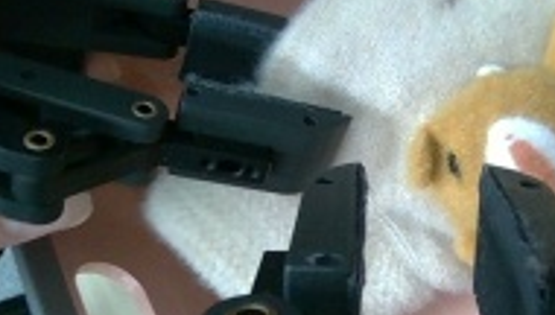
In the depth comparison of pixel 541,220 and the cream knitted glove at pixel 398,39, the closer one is pixel 541,220.
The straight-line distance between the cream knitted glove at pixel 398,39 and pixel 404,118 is 2.1 centimetres.
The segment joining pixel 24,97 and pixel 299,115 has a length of 5.7 centimetres.
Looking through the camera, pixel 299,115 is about 14.8 centimetres away.
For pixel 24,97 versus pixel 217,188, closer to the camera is pixel 24,97.
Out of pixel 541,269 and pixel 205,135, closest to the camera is pixel 541,269.
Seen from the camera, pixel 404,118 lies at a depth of 16.1 centimetres.
